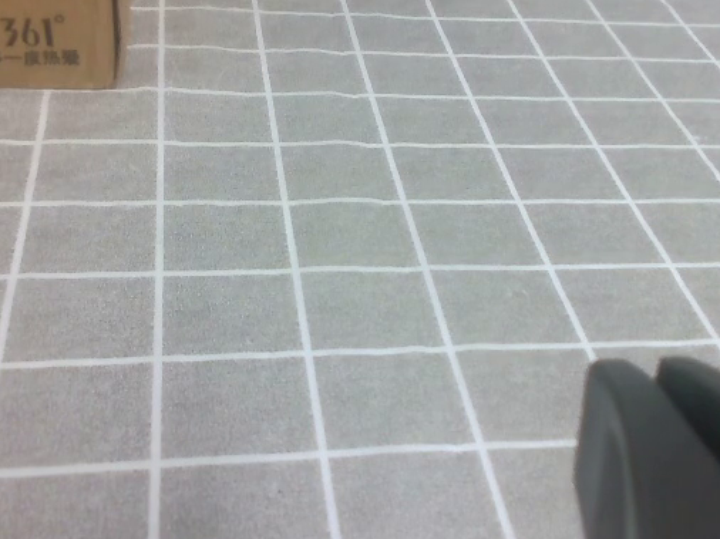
Need depth of point (184, 457) from the camera.
1. 0.487 m
2. 0.271 m
3. 0.151 m
2
Need depth of point (226, 337) from the camera.
1. 0.834 m
2. 1.372 m
3. 0.308 m
4. 0.507 m
3
Need depth of point (71, 393) from the camera.
1. 0.284 m
2. 0.195 m
3. 0.133 m
4. 0.414 m
1
Need depth of point (114, 361) from the camera.
1. 1.233 m
2. 0.295 m
3. 0.765 m
4. 0.475 m
2
